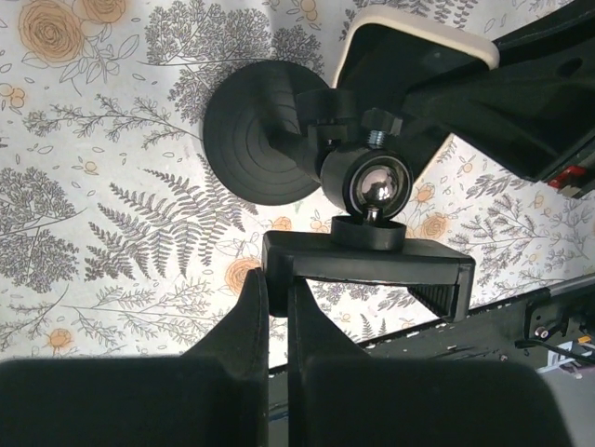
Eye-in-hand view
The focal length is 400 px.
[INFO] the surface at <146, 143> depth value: 30.5 cm
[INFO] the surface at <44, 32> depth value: 26.2 cm
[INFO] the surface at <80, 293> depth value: 33.6 cm
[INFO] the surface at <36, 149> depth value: 28.7 cm
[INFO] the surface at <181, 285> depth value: 35.6 cm
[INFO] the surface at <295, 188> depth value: 33.5 cm
